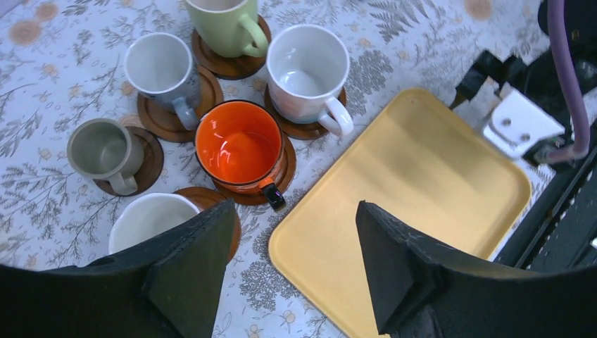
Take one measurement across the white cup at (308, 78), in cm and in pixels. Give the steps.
Real span ≈ 10.9 cm
Endpoints: (306, 24), (311, 122)
Span in the image = √((311 - 306)² + (122 - 24)²) = 98 px
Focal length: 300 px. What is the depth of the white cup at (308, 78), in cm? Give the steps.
Distance from the camera = focal length · real span / span in the image = 300 · 10.9 / 98 = 33.4 cm
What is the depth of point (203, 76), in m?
0.397
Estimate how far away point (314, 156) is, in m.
0.397
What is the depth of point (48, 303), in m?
0.044
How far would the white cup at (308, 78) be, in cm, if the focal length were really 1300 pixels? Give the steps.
Distance from the camera = focal length · real span / span in the image = 1300 · 10.9 / 98 = 144.6 cm
